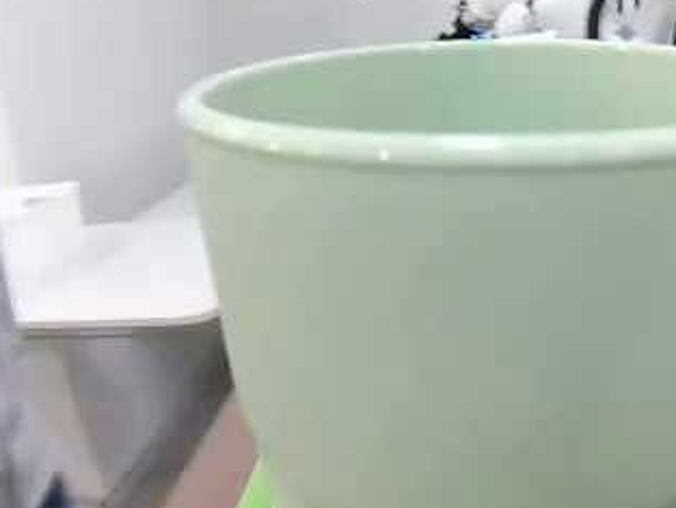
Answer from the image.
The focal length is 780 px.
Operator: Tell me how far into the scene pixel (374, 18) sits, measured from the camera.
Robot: 353.4 cm
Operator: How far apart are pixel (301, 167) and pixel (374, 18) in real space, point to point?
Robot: 363.8 cm
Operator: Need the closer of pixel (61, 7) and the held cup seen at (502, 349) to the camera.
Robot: the held cup seen at (502, 349)
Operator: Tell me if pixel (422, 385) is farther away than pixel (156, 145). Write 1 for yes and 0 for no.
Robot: 0
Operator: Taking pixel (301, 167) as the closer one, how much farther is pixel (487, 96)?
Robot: 5.8 cm
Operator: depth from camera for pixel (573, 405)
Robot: 6.8 cm
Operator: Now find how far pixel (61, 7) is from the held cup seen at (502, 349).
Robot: 245.7 cm
